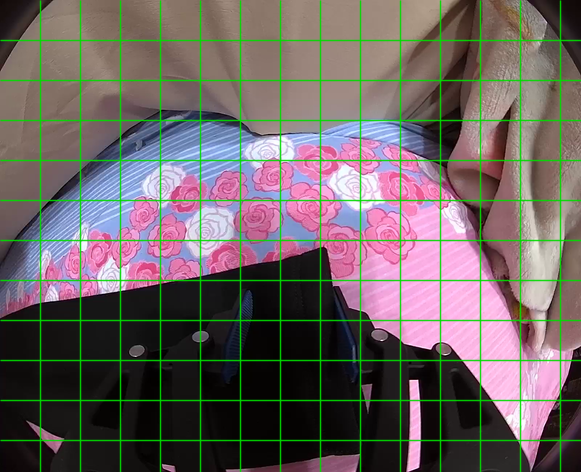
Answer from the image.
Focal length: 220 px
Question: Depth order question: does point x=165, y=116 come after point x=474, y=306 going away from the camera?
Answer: yes

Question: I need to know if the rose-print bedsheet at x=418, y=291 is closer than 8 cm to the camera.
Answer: no

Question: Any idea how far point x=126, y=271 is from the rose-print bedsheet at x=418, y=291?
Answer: roughly 32 cm

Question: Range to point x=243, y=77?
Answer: roughly 18 cm

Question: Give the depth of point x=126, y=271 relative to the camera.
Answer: roughly 21 cm

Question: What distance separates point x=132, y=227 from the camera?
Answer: roughly 23 cm

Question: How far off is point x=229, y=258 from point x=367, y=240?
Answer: roughly 14 cm

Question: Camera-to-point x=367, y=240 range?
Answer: roughly 21 cm

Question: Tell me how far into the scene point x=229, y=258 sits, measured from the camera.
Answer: roughly 22 cm

